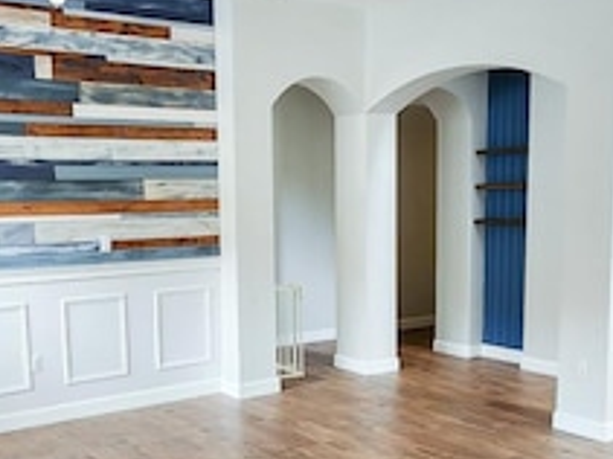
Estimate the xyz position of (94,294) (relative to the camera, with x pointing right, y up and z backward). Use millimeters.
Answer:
(-1457, -456, -5223)

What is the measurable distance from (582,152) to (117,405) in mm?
3445

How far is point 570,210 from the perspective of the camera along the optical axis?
485 cm

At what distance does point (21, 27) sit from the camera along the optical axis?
490 cm

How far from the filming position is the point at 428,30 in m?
5.73

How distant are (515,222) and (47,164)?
4052mm

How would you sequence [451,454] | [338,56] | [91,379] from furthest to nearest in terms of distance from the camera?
1. [338,56]
2. [91,379]
3. [451,454]

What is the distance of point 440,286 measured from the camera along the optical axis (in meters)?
7.45

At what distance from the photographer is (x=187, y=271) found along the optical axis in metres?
5.67

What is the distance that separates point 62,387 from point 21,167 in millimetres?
1476

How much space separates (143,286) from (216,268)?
608 mm

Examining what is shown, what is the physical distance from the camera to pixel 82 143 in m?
5.15

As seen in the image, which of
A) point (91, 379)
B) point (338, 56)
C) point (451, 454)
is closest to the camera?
point (451, 454)

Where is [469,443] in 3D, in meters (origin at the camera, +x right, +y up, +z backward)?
(0.96, -1.29, -4.63)

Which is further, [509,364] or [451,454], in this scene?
[509,364]

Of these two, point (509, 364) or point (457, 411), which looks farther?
point (509, 364)

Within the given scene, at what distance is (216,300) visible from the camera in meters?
5.82

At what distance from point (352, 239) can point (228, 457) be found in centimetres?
268

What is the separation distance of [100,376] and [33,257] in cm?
95

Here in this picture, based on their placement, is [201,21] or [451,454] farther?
[201,21]

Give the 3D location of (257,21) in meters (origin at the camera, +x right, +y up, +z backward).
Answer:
(-0.37, 1.46, -5.70)

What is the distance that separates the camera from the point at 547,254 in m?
6.36

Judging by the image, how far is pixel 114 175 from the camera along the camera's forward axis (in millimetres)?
5283
